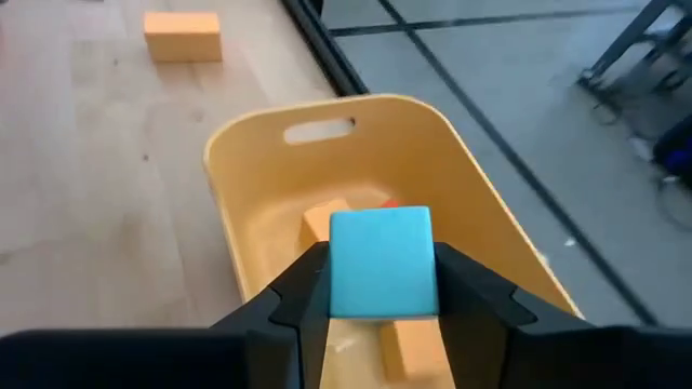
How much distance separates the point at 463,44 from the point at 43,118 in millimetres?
2248

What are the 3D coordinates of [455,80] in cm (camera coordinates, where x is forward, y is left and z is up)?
(189.5, -58.6, 63.2)

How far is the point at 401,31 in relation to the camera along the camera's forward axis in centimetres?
207.5

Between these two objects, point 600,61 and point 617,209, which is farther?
point 600,61

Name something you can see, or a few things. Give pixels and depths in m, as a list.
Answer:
- yellow tray [357,115]: 0.219 m
- light-blue cube [381,263]: 0.096 m

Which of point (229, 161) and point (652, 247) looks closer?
point (229, 161)

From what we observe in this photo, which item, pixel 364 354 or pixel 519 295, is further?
pixel 364 354

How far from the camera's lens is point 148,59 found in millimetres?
311

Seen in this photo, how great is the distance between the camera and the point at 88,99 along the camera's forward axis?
275 mm

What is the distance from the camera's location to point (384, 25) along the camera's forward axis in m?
2.079

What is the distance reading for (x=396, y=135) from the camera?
9.30 inches

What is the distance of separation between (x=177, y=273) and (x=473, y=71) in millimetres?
2076

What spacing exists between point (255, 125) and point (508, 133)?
70.18 inches

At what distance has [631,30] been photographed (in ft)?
6.861

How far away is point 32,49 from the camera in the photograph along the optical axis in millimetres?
293

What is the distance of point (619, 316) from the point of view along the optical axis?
127.5 centimetres

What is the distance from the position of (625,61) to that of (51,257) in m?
3.166

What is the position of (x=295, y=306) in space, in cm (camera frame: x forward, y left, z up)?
(6.7, 1.0, -2.1)
